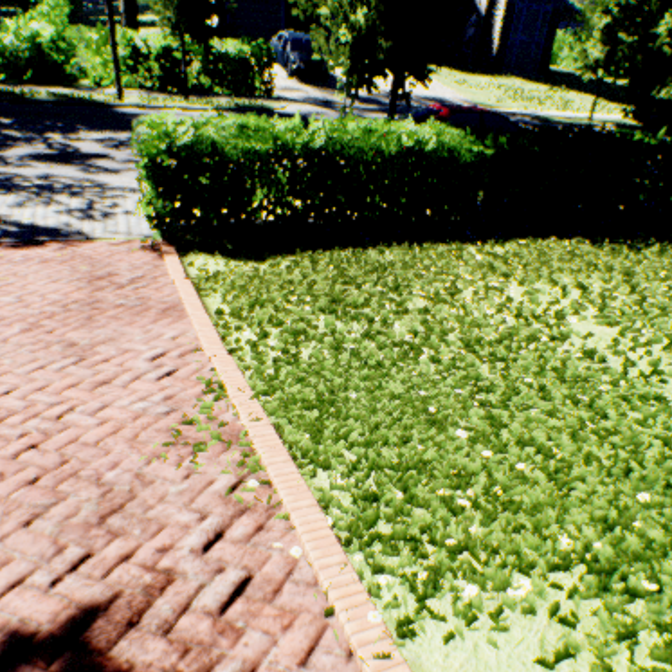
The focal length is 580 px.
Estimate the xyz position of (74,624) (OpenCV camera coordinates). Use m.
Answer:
(-1.23, 1.37, 2.67)

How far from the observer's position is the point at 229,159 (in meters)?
9.88

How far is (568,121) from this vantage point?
26.2m

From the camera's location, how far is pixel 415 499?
3446 millimetres

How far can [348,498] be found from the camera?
11.8 ft

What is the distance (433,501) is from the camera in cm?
343

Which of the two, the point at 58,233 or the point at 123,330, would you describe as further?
the point at 58,233

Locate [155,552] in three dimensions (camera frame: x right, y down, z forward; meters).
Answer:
(-0.98, 1.19, 3.11)

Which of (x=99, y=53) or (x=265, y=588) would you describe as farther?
(x=99, y=53)

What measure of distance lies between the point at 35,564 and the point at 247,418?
1724mm

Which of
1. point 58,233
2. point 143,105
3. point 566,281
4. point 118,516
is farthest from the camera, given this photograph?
point 143,105

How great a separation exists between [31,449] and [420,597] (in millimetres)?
2829

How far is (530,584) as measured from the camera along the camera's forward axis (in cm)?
283

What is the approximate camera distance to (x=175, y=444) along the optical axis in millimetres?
4087

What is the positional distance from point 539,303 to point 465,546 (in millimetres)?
4550

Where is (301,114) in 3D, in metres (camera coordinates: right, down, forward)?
(-1.19, -7.97, 21.85)

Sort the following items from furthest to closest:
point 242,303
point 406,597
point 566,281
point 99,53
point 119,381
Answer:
1. point 99,53
2. point 566,281
3. point 242,303
4. point 119,381
5. point 406,597

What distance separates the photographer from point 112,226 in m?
9.96

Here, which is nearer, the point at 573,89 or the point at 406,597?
the point at 406,597

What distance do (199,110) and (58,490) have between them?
19352mm

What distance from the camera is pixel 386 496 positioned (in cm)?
348

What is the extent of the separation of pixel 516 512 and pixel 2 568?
284 cm

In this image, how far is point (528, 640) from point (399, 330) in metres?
3.94
